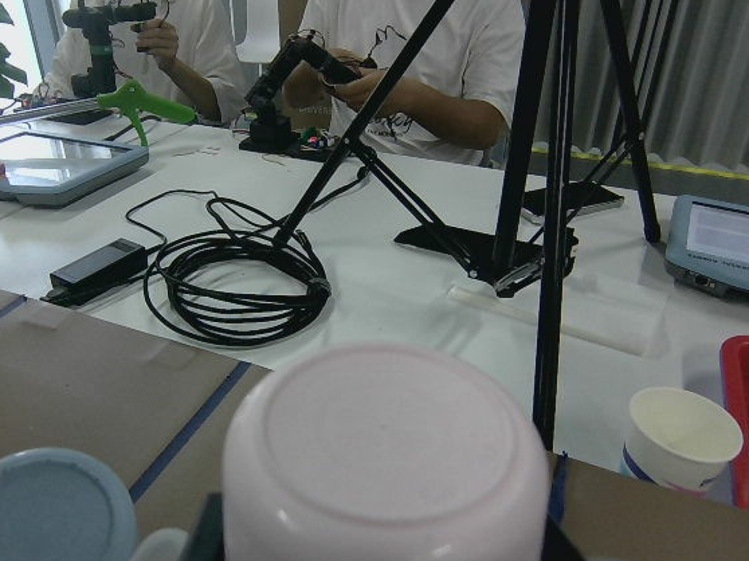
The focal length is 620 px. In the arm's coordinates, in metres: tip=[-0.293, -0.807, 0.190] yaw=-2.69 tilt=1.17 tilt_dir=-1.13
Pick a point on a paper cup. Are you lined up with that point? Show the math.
Paper cup: at (685, 438)
Going straight down, the gripper lands: below the image
Gap right in the image ≈ 0.233 m
Gap up in the image ≈ 0.206 m
Image right, in the arm's axes = (cos(yaw), sin(yaw)) = (cos(-2.69), sin(-2.69)) = (-0.900, -0.436)
Image up, in the arm's axes = (-sin(yaw), cos(yaw)) = (0.436, -0.900)
Move = gap right × image right + gap up × image up = 0.233 × (-0.900, -0.436) + 0.206 × (0.436, -0.900) = (-0.120, -0.287) m
New position = tip + move = (-0.293, -0.807) + (-0.120, -0.287) = (-0.413, -1.094) m
Length of the move = √((-0.120)² + (-0.287)²) = 0.311 m
Lined up (within 0.02 m)? 0.311 ≥ 0.02, so no
